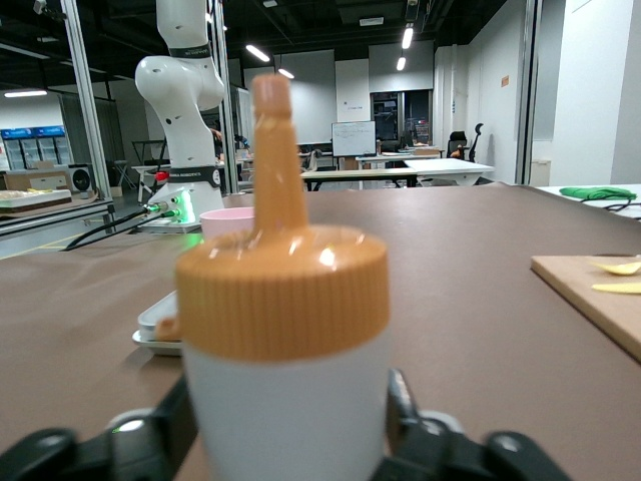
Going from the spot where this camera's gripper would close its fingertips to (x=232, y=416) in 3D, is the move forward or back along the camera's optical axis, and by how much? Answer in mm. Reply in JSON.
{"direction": "back", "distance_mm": 53}

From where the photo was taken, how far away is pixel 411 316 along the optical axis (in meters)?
0.418

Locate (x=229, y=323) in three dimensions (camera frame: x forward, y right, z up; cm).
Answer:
(10.3, -2.5, -2.2)

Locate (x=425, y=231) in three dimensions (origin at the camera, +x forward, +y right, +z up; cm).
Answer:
(80.1, 21.1, 2.1)

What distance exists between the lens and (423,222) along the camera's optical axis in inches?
35.19

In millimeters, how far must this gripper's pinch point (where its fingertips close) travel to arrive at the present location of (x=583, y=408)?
221

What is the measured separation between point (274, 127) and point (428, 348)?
296 millimetres

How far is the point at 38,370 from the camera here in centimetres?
34.2

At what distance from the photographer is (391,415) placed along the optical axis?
0.131 metres

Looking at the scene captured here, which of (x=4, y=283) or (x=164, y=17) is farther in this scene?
(x=164, y=17)

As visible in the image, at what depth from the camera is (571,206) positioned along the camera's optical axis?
1005mm

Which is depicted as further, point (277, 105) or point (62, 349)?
point (62, 349)

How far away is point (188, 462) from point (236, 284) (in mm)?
191

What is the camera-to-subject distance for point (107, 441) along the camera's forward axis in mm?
106

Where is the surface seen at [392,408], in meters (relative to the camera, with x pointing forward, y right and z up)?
(0.129, 0.023, -0.055)

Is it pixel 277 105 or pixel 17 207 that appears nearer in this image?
pixel 277 105

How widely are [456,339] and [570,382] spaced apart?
0.097m

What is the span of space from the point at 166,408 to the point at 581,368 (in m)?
0.322

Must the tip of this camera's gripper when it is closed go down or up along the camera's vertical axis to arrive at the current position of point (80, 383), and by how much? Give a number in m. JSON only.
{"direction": "down", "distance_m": 0.058}

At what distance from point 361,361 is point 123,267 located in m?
0.635

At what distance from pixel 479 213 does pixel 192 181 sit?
71.6 cm

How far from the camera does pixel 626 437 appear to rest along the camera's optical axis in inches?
9.36

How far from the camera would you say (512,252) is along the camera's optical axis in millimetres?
634

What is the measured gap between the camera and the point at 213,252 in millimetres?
112

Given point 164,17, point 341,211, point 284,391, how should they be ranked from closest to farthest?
point 284,391
point 164,17
point 341,211

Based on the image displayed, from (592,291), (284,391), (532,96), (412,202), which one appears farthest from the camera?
(532,96)

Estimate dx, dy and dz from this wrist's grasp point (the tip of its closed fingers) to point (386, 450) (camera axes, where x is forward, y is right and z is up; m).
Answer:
(0.000, 0.038, -0.029)
